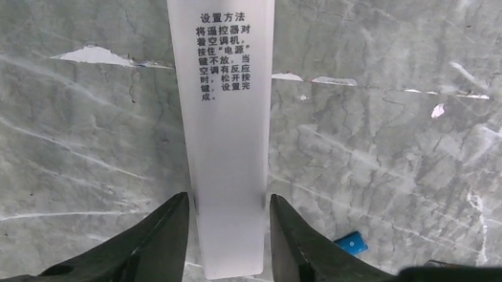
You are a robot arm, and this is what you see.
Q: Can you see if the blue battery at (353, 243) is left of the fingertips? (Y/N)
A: N
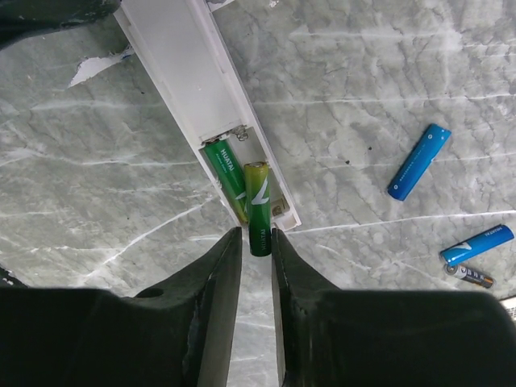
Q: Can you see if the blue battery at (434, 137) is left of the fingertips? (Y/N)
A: N
